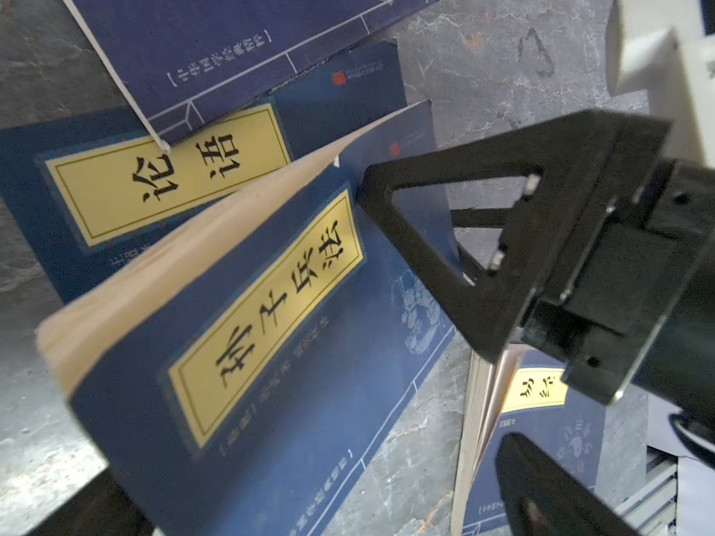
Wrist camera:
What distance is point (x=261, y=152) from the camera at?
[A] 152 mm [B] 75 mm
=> [A]
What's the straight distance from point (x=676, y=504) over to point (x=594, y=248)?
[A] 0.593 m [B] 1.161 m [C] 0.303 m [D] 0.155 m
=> [A]
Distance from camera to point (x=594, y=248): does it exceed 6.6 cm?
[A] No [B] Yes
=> [B]
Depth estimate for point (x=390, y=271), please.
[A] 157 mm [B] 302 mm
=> [A]
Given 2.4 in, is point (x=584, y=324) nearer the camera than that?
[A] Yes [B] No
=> [B]
